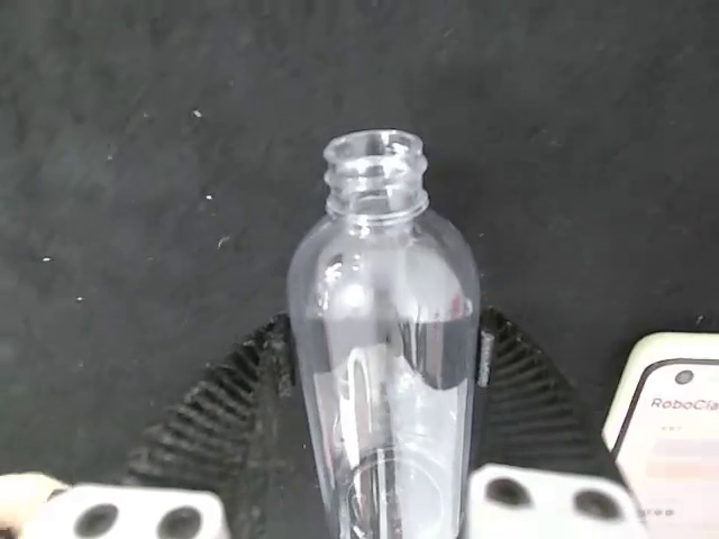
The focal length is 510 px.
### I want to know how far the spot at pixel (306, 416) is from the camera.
6.3 in.

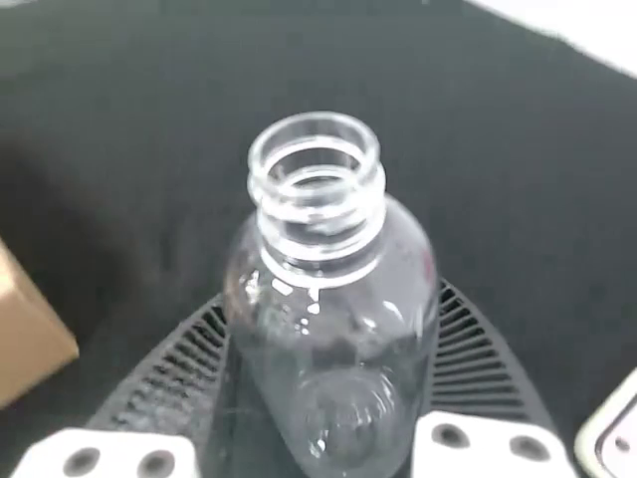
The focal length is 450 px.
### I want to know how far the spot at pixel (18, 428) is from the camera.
6.2 in.

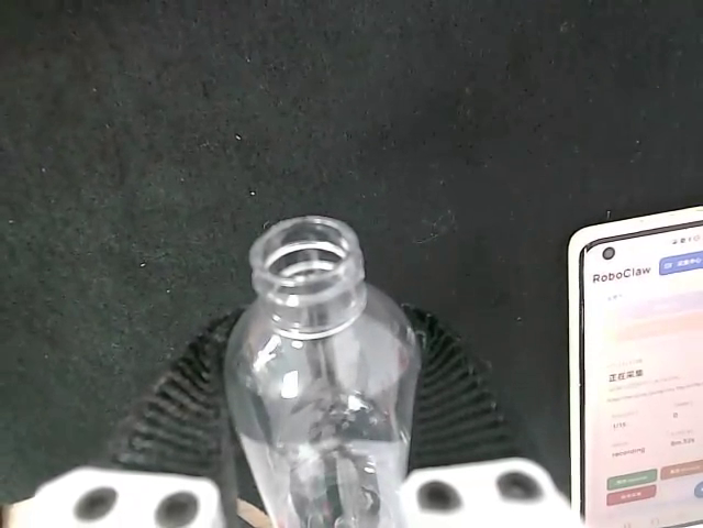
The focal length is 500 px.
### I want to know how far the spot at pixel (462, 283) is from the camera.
7.8 in.

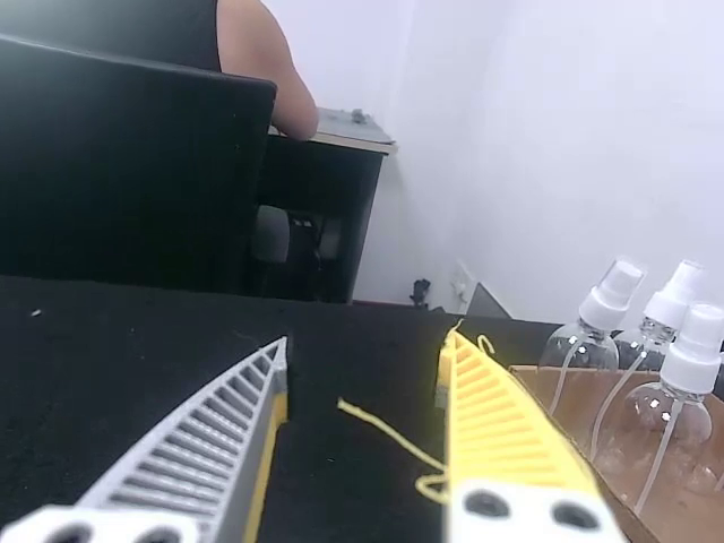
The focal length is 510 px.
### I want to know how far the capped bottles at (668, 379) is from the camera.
9.9 in.

